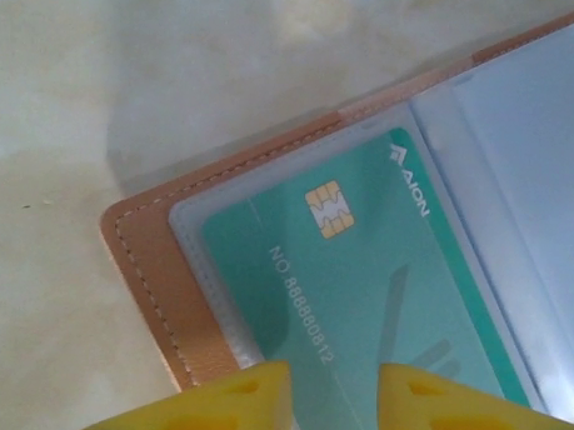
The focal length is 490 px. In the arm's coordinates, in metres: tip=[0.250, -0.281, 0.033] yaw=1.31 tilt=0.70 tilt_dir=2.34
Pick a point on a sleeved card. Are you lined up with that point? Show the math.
Sleeved card: at (352, 265)
Spot straight below the gripper: (315, 377)
Offset right in the image: about 0.009 m
Offset up in the image: about 0.023 m
Image right, in the arm's axes = (cos(yaw), sin(yaw)) = (cos(1.31), sin(1.31)) = (0.258, 0.966)
Image up, in the arm's axes = (-sin(yaw), cos(yaw)) = (-0.966, 0.258)
Move = offset right * image right + offset up * image up = 0.009 * (0.258, 0.966) + 0.023 * (-0.966, 0.258) = (-0.020, 0.015) m
New position = tip + move = (0.250, -0.281) + (-0.020, 0.015) = (0.230, -0.266) m
Distance to move = sqrt((-0.020)^2 + 0.015^2) = 0.025 m
Lined up (within 0.02 m)? 0.025 >= 0.02, so no
